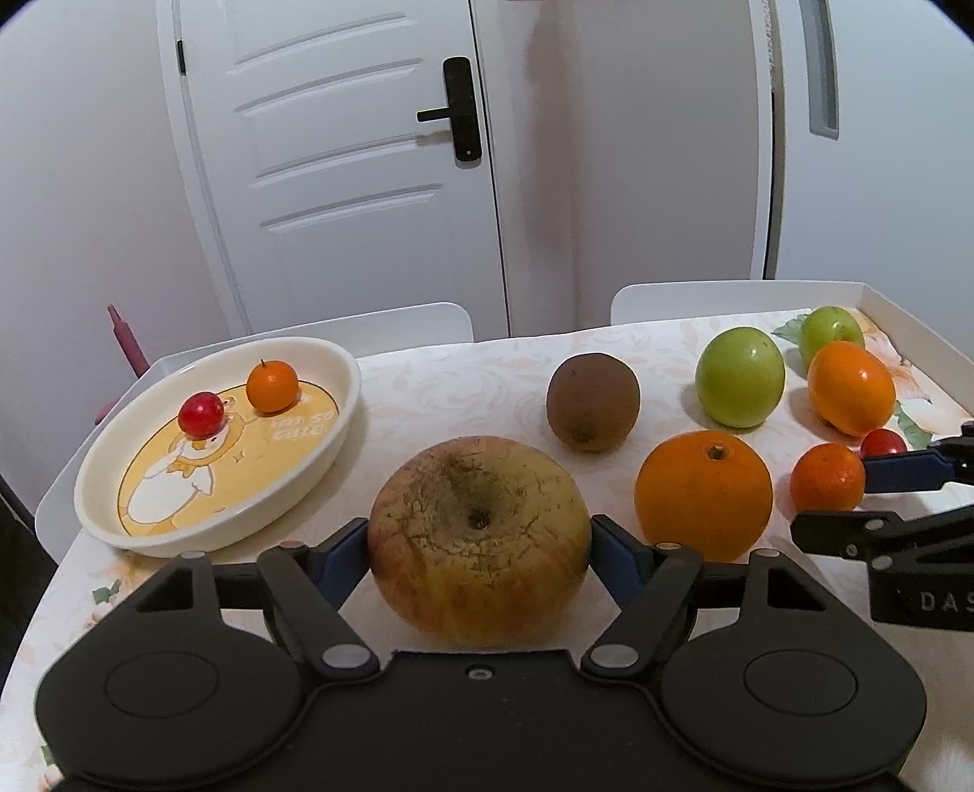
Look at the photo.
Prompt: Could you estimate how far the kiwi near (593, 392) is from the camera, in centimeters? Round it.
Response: Approximately 22 cm.

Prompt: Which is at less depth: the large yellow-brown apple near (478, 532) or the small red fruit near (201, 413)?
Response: Going with the large yellow-brown apple.

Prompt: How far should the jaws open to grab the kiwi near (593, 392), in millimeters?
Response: I'd put it at 49 mm.

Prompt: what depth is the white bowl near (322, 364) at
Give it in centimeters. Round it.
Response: I'd estimate 29 cm.

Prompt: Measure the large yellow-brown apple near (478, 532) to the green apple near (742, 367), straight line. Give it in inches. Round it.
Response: Straight line: 7 in.

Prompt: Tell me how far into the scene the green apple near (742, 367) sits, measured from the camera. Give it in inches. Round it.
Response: 8 in or so.

